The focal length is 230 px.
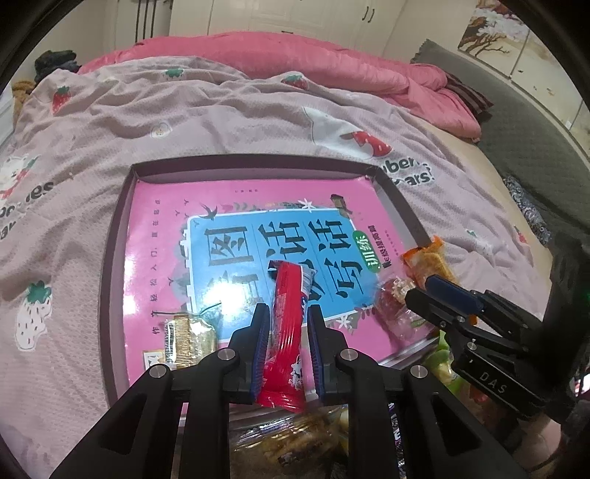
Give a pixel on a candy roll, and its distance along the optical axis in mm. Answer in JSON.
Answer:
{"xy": [285, 331], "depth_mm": 123}

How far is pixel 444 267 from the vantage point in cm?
18.7

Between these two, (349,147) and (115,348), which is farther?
(349,147)

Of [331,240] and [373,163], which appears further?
[373,163]

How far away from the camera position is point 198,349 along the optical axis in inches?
4.66

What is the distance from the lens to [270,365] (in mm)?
110

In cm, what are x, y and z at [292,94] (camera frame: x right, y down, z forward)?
(0.4, -31.2, 37.1)

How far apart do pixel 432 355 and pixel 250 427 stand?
148mm

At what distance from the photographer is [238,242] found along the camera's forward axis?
19.5 cm

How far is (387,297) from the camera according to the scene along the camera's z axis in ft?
0.578

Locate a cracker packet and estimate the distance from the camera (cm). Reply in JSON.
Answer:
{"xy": [188, 338], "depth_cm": 12.0}

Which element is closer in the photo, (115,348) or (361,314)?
(115,348)

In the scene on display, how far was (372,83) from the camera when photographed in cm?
60.2

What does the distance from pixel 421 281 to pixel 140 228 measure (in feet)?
0.900

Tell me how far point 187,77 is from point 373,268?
0.473 m

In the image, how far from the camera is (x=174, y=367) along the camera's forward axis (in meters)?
0.107

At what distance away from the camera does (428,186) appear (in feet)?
1.040

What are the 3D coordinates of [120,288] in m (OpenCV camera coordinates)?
(-0.130, 0.027, 0.136)

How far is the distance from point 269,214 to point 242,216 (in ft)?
0.088
